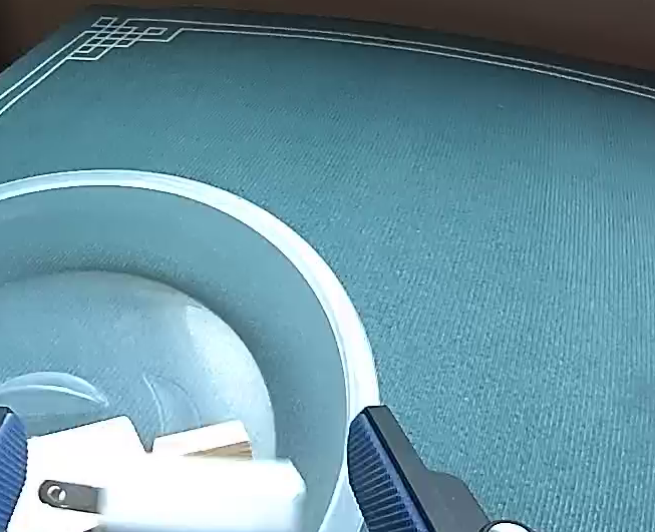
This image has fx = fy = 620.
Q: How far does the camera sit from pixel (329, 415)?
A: 17.4 cm
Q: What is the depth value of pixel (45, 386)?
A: 19.8 cm
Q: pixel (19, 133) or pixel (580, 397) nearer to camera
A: Pixel (580, 397)
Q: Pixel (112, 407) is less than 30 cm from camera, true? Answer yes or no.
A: Yes
